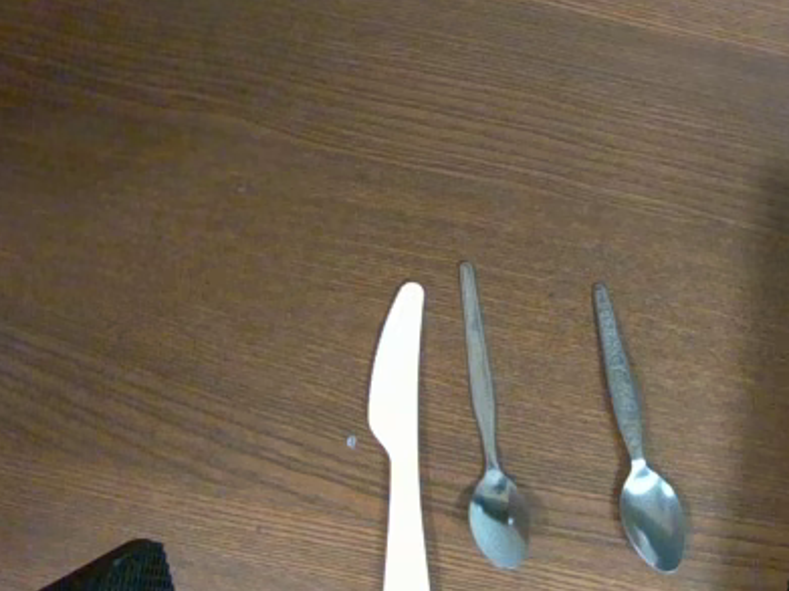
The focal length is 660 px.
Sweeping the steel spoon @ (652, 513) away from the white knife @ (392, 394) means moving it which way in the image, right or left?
right
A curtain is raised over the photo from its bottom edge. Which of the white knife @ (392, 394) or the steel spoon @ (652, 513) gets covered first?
the steel spoon
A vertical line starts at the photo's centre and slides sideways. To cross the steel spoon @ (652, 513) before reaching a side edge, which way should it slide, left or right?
right
